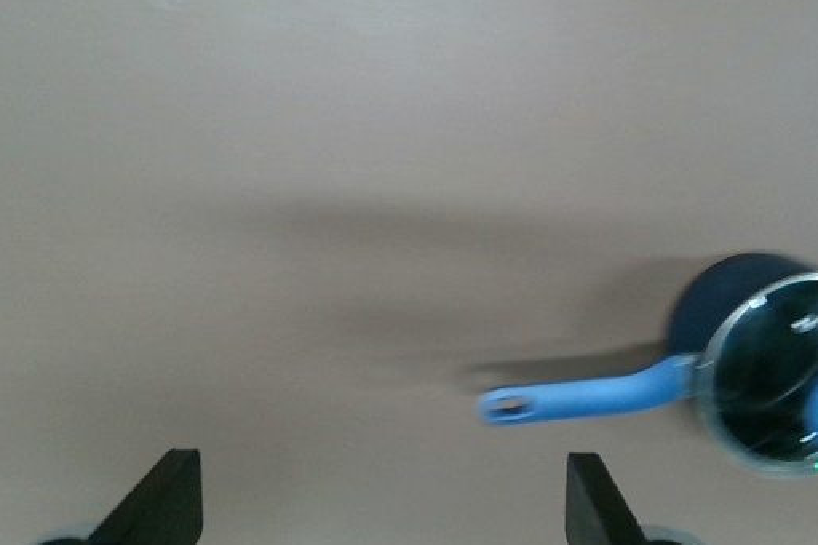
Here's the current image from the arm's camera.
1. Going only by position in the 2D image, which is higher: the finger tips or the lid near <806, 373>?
the lid near <806, 373>
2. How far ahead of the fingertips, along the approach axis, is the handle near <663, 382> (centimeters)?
30.3
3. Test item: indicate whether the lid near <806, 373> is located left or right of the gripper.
right
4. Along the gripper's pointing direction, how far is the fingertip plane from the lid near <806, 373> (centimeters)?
29.1
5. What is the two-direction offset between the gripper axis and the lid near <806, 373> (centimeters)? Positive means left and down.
(-29.5, 7.1)
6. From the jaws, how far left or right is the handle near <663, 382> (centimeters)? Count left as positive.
-19.3
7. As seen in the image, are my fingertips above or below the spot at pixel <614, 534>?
above
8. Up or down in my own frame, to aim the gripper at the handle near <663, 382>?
down
